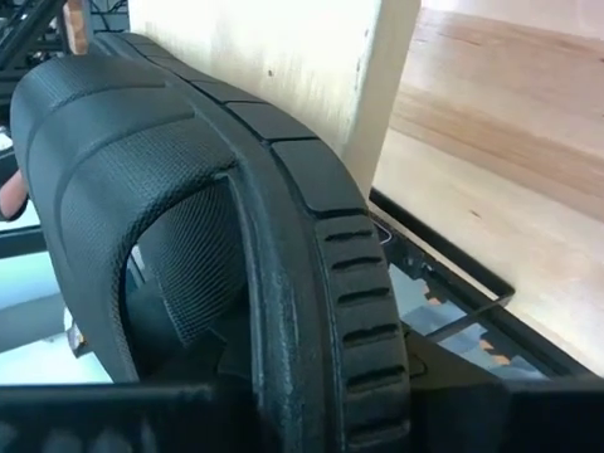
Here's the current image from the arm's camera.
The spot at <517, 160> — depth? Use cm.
~22.5 centimeters

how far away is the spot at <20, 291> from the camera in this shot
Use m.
~3.858 meters

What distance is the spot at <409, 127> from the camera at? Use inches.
~10.8 inches

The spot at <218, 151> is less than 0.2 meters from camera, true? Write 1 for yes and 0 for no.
1

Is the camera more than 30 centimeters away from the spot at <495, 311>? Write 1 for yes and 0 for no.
0

